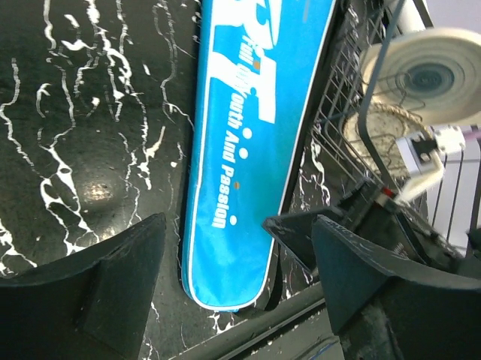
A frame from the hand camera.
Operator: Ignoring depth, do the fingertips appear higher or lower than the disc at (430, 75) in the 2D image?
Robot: lower
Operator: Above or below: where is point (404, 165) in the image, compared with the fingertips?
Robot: above
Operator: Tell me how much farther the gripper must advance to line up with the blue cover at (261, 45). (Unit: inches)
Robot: 11.0 inches
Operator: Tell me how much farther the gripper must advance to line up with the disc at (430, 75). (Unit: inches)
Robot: 13.0 inches
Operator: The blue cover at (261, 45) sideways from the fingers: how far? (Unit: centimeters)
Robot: 2.4 centimeters right
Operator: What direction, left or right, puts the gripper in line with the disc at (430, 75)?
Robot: right
